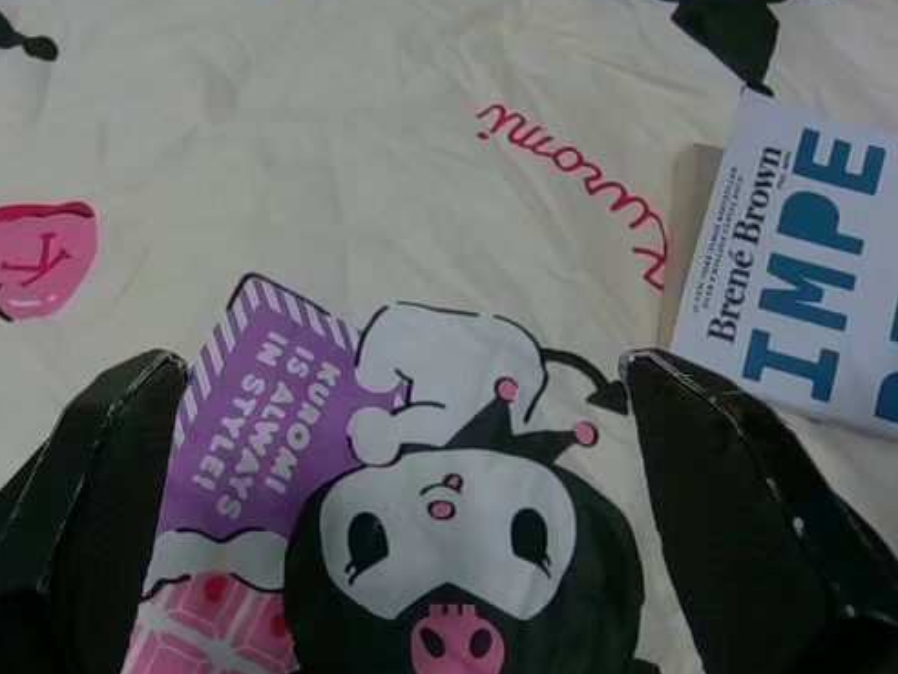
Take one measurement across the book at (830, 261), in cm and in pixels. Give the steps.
True size: about 14.6 cm
Edges: (792, 407), (865, 128)
Apparent size = sqrt((865 - 792)^2 + (407 - 128)^2) = 288 px
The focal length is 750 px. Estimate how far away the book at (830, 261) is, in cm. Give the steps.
Distance = focal length * true size / apparent size = 750 * 14.6 / 288 = 38.0 cm
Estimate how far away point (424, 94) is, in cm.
43.0
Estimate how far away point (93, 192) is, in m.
0.37
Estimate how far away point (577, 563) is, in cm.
30.8
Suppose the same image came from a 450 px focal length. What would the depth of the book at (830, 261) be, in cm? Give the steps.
Distance = focal length * true size / apparent size = 450 * 14.6 / 288 = 22.8 cm
